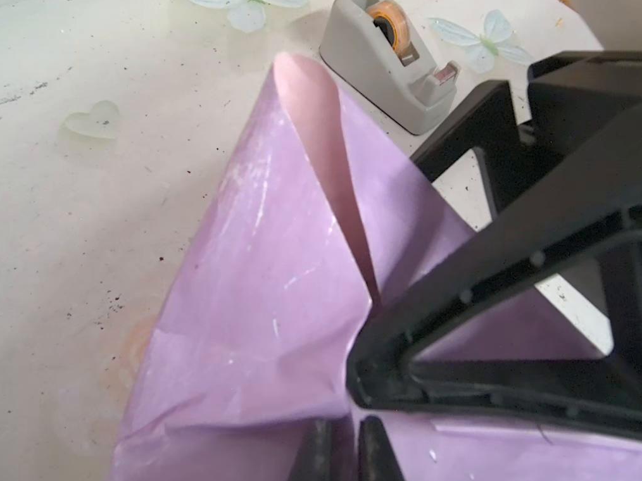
(1) If the gripper moved straight forward, would it pass the paper located at <256, 297> at a distance of more than 4.9 centimeters?
Solution: no
(2) For moving the tape dispenser located at <387, 60> to the paper located at <256, 297>, state the direction in the image: up or down.
Solution: down
(3) Is the tape dispenser located at <387, 60> to the right of the paper located at <256, 297> or to the left of it, in the image?
Solution: right
(4) The paper located at <256, 297> is fixed in place. Closer to the camera or farther from it: which way does the tape dispenser located at <387, 60> have to go to reach it?
Solution: closer
